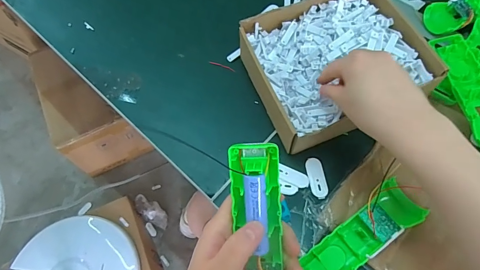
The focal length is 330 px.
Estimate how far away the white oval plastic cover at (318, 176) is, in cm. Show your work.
Endpoints: (311, 157), (322, 199)
Actual size ≈ 5.3 cm
Size in pixels = √((322 − 311)² + (199 − 157)²) = 43 px
Depth = focal length × actual size ÷ size in pixels = 330 × 5.3 ÷ 43 = 40.7 cm
